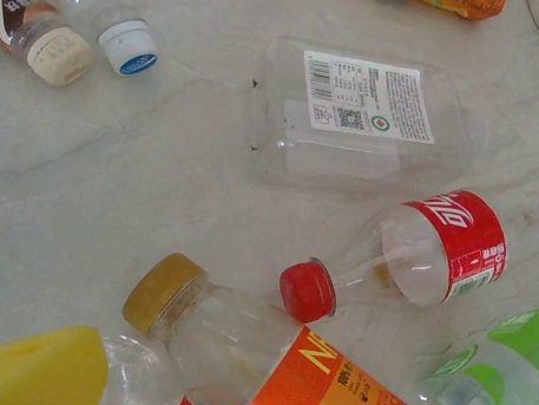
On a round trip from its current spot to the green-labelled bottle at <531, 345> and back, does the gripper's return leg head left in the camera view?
yes
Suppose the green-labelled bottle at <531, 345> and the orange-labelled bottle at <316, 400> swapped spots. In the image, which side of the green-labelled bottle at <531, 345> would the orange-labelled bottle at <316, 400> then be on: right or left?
right
